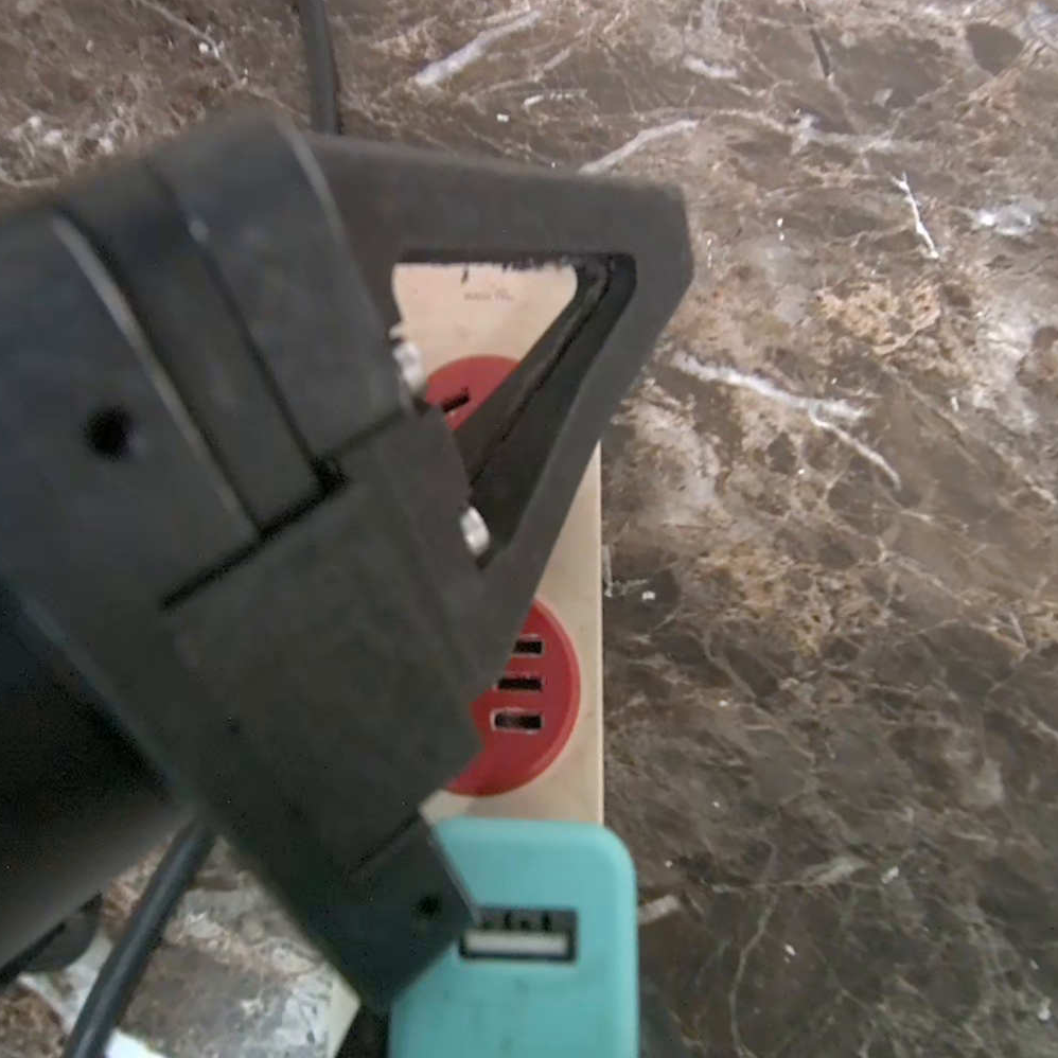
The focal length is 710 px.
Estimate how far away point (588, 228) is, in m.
0.102
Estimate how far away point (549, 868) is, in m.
0.077
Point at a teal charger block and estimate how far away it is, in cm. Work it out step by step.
Location: (514, 1034)
Edge pixels: (390, 1039), (637, 1039)
Span in the image = 637 - 390 = 247 px
True span ~ 2.5 cm
Distance from the camera = focal length * true span / span in the image = 710 * 2.5 / 247 = 7.2 cm
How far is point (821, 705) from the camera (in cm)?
15.7
